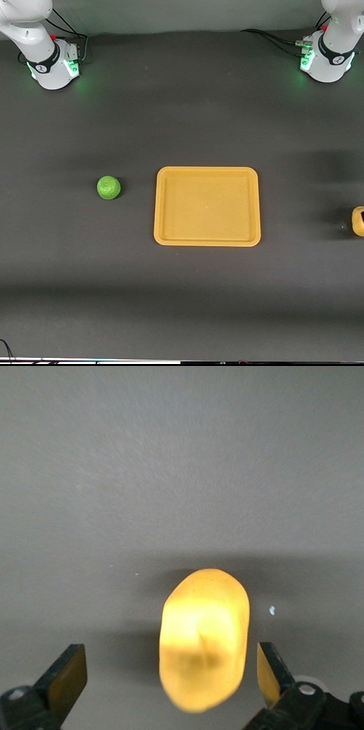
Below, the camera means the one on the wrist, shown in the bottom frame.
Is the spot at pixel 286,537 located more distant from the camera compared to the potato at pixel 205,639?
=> Yes
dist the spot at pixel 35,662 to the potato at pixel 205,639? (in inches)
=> Approx. 6 inches
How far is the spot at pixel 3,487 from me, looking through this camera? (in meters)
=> Approx. 0.22 meters
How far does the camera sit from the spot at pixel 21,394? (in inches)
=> Approx. 8 inches
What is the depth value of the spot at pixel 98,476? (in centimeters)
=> Approx. 22 centimeters
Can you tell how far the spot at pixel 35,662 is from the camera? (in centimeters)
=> Approx. 23 centimeters
